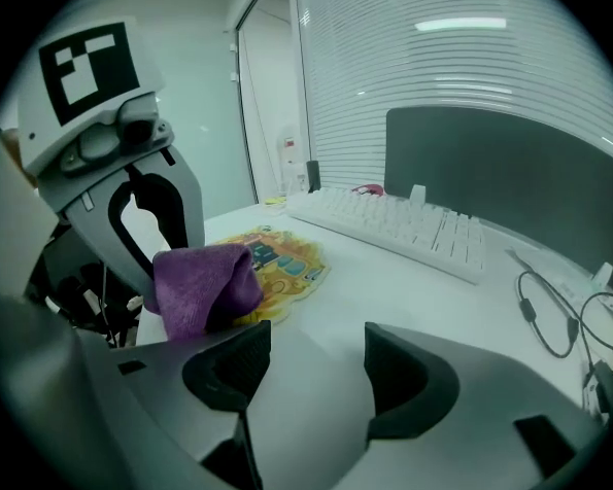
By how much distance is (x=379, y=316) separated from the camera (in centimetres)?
11.7

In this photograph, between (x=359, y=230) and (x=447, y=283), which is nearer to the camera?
(x=447, y=283)

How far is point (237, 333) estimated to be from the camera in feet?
0.237

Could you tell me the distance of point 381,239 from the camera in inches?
7.76

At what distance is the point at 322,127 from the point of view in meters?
0.542

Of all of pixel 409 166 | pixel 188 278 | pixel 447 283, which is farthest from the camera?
pixel 409 166

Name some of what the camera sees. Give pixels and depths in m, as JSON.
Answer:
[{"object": "cloth", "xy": [199, 286], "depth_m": 0.070}]

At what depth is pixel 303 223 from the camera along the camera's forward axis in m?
0.306

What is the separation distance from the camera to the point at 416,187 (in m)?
0.334

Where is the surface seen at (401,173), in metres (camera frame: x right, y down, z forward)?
(0.251, -0.191, 0.352)

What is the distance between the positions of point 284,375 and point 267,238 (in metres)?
0.213

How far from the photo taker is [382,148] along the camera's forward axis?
0.400 m

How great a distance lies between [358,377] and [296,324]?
6.2cm

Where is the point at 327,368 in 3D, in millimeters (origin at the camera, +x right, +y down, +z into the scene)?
(13, 83, 88)

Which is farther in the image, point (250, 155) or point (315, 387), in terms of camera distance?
point (250, 155)

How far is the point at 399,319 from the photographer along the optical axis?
0.111 m

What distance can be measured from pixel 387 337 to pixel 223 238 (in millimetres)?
307

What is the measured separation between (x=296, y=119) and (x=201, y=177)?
1056 millimetres
